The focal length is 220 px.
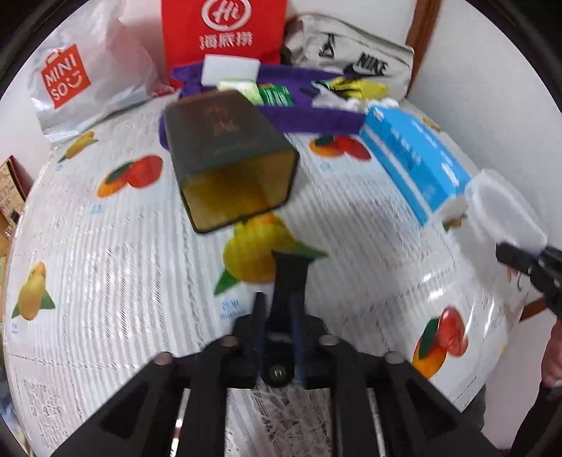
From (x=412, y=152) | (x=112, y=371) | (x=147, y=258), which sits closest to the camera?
(x=112, y=371)

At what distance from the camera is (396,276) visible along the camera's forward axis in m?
0.160

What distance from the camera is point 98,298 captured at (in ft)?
0.398

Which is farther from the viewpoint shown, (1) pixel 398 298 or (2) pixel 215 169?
(1) pixel 398 298

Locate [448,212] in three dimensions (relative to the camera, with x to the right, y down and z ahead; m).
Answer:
(0.184, -0.035, 0.177)

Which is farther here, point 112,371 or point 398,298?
point 398,298

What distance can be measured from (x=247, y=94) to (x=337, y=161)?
0.140 metres

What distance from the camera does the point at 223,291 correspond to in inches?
5.53

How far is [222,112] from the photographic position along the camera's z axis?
0.465 ft

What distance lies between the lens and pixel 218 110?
143 mm

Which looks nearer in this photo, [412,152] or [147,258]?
[147,258]

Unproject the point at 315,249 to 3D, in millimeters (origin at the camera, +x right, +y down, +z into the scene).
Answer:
(30, 4, 165)

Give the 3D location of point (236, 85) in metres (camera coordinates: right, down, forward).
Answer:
(-0.053, -0.207, 0.223)

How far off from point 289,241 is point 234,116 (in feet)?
0.347

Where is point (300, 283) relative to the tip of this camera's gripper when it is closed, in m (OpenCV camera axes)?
(0.016, -0.008, 0.016)

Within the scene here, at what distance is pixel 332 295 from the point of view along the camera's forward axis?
0.147 meters

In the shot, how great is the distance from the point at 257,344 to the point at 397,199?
0.211 m

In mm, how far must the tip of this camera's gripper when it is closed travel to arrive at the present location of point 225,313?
35

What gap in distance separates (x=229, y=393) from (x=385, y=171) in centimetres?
27.4

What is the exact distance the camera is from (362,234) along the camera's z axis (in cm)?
17.7

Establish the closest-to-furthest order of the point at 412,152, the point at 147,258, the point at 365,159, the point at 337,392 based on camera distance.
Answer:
the point at 337,392, the point at 147,258, the point at 412,152, the point at 365,159

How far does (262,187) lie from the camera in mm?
148

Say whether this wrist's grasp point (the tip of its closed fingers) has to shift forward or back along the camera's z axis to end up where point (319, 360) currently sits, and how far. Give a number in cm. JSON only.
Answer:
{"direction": "back", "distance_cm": 5.8}

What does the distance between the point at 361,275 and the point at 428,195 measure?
114mm

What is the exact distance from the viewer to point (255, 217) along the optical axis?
175 millimetres

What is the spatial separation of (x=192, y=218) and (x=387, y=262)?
157 millimetres

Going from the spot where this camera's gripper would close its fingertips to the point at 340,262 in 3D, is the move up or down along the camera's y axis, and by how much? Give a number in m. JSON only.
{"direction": "up", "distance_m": 0.021}
